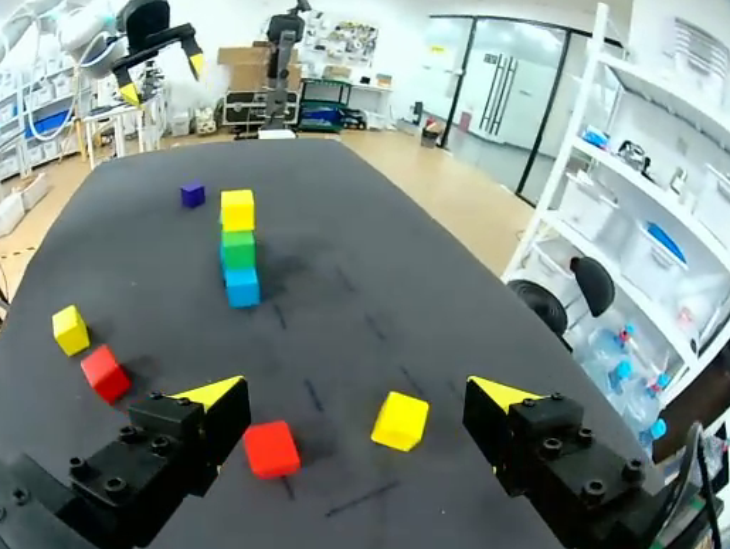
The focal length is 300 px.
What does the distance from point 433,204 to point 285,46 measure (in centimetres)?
187.6

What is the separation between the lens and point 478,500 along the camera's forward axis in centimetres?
16.5

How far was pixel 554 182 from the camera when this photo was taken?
119.9 cm

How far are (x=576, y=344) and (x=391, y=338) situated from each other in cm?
109.7

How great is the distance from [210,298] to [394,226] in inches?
11.39

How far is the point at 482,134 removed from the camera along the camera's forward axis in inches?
145.97

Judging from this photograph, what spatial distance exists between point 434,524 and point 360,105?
506.5 cm

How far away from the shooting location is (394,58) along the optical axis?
157.46 inches

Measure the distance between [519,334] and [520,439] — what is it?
0.960 feet

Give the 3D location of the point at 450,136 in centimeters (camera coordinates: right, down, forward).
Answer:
(133.8, -217.5, 424.6)

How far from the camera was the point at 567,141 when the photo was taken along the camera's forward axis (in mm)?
1076

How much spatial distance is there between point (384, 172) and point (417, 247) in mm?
2641

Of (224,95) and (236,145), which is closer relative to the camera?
(236,145)

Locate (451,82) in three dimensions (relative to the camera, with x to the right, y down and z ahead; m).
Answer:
(1.356, -3.022, 3.881)

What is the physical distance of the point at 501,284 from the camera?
0.388 m

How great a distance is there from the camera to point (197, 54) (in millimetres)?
280

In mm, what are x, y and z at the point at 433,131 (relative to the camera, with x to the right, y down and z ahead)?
(1053, -2229, 4200)

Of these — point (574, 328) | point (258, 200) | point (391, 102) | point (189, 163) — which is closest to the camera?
point (258, 200)

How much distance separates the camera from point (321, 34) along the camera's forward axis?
330.7 centimetres

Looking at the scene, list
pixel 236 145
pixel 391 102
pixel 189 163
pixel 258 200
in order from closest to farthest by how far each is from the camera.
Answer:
pixel 258 200, pixel 189 163, pixel 236 145, pixel 391 102

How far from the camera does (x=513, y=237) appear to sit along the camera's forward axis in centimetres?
234.1

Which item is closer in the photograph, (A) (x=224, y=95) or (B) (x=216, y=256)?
(B) (x=216, y=256)

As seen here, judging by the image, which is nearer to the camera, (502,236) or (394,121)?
(502,236)
